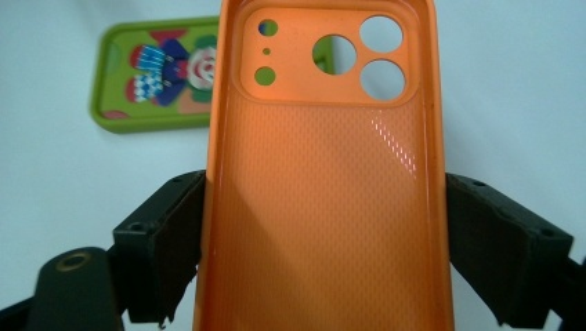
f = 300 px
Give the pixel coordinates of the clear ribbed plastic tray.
Not found
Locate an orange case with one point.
(325, 192)
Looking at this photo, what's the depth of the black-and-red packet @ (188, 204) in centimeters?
Not visible
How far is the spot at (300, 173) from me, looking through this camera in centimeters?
9.0
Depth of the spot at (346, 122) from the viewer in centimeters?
9.3
